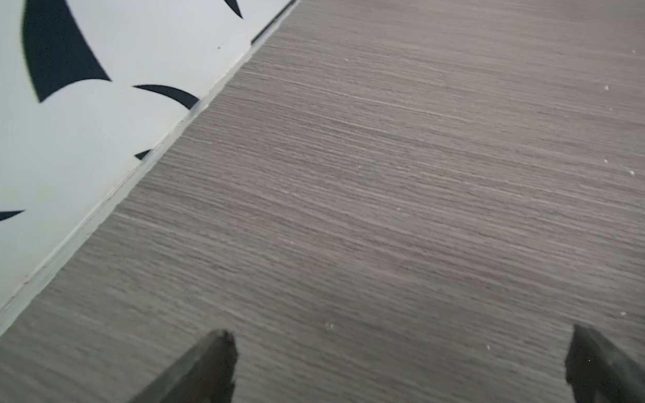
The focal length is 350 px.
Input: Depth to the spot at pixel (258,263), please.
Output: 19.6 cm from the camera.
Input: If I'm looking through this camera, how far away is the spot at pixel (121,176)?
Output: The camera is 31.1 cm from the spot at pixel (121,176).
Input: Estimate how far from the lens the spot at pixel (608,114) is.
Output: The spot at pixel (608,114) sits about 20.1 cm away.
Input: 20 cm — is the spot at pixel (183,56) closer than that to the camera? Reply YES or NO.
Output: NO
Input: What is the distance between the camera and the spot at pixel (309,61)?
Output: 28.8 cm from the camera.
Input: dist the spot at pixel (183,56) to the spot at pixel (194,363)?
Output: Approximately 29.9 cm.
